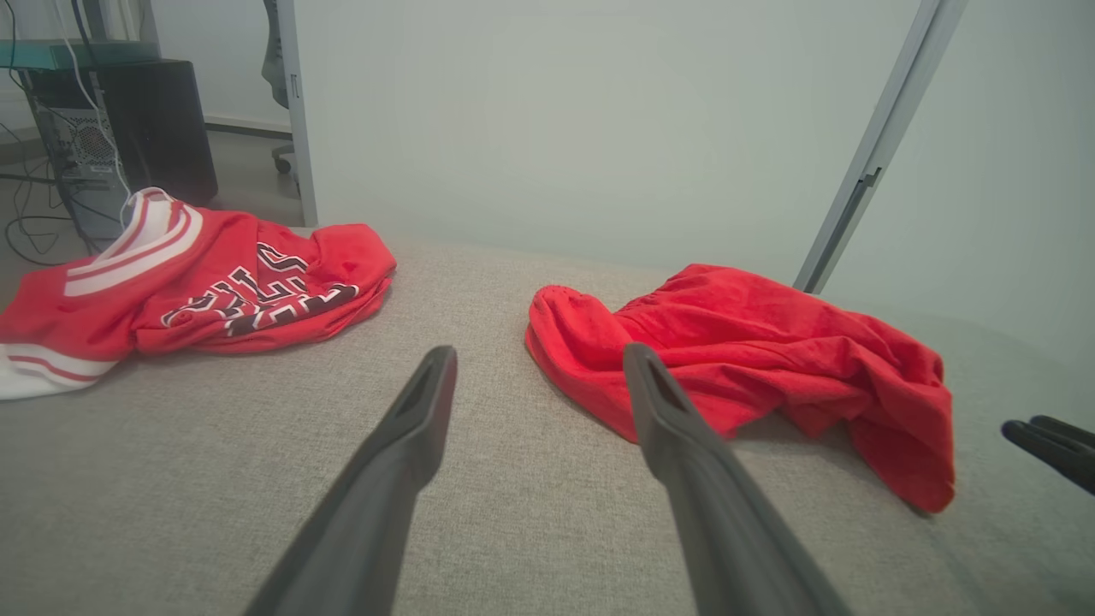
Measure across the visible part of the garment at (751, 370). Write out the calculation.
Actual size: about 24.7 cm
Opposite edges: (530, 318), (949, 417)
Size in the image = sqrt((949 - 530)^2 + (417 - 318)^2) = 431 px
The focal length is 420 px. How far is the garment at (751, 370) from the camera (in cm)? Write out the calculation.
Depth = focal length * actual size / size in the image = 420 * 24.7 / 431 = 24.1 cm
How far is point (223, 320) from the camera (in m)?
0.26
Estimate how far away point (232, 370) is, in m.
0.26
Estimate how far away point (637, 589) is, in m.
0.19
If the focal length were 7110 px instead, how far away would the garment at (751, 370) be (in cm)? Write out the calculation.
Depth = focal length * actual size / size in the image = 7110 * 24.7 / 431 = 407.5 cm
